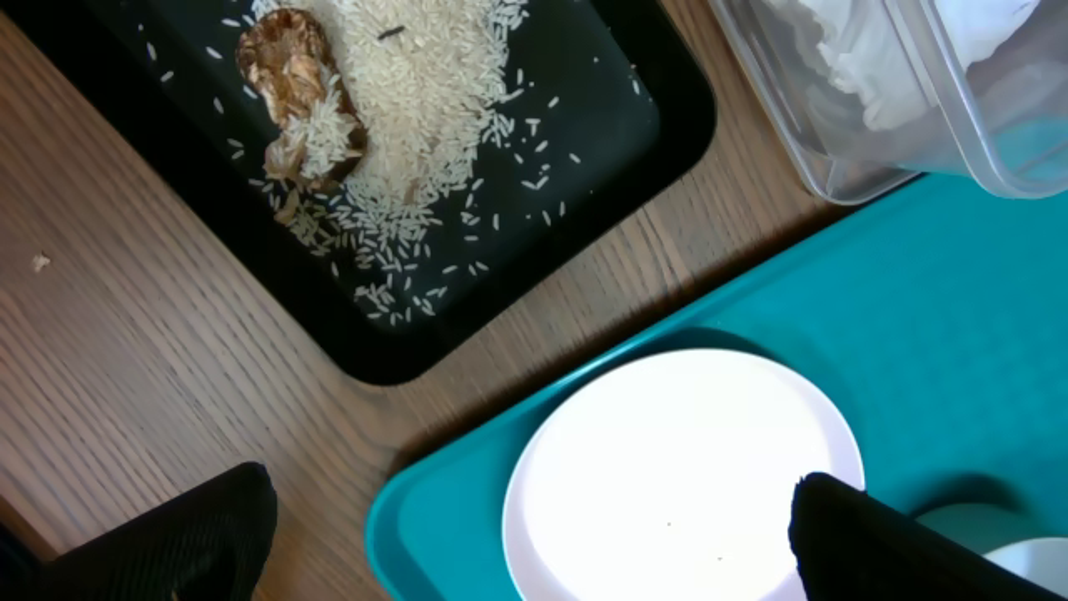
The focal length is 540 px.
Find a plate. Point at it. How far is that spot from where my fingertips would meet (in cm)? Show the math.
Where the fingertips would meet: pixel (531, 494), depth ≈ 9.5 cm
Plate: pixel (668, 476), depth ≈ 28.9 cm
Forward = object depth - fingertip depth = 28.9 - 9.5 = 19.4 cm
Right of the fingertips ≈ 7.1 cm
Down from the fingertips ≈ 5.9 cm
Straight-line distance = √(forward² + right² + down²) = √(19.4² + 7.1² + 5.9²) = 21.5 cm
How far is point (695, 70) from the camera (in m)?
0.211
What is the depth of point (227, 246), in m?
0.223
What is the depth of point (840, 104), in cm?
22.8
